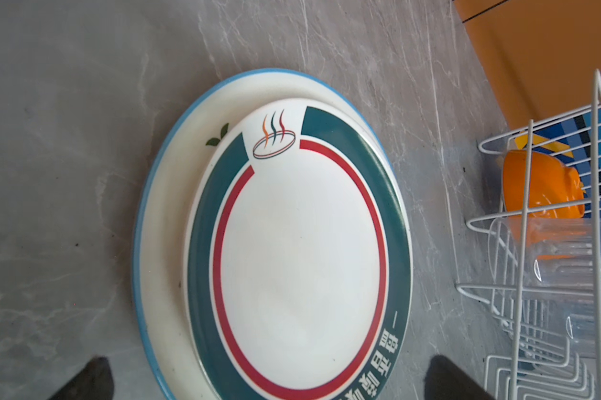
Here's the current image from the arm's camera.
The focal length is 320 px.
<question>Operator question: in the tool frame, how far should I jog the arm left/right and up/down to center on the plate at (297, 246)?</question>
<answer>Right 1.8 centimeters, down 3.3 centimeters</answer>
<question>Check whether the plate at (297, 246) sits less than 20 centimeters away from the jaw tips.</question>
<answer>Yes</answer>
